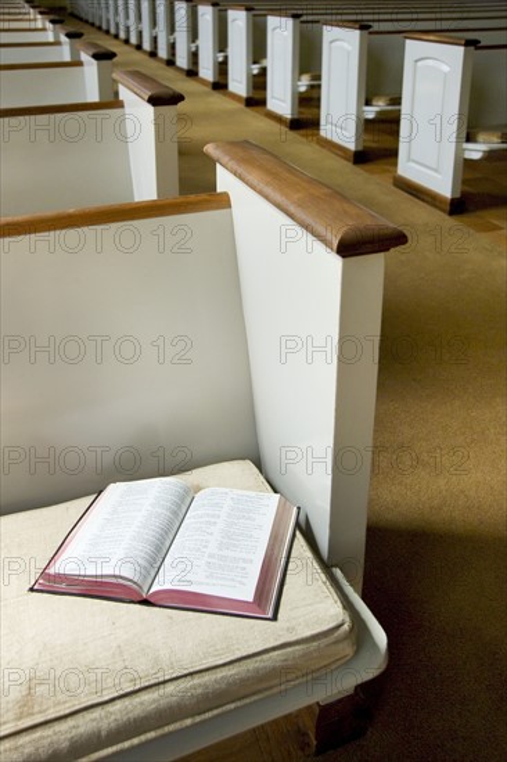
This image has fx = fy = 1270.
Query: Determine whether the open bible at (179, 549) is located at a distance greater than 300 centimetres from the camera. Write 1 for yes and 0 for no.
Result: 0
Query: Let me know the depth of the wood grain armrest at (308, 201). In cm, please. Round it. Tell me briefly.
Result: Approximately 159 centimetres.
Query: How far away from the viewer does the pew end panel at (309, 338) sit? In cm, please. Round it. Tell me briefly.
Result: 164 centimetres or so.
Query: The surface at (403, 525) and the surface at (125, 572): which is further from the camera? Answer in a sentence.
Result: The surface at (403, 525) is farther.
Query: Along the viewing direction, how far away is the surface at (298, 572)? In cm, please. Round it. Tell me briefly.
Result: Estimated at 161 centimetres.
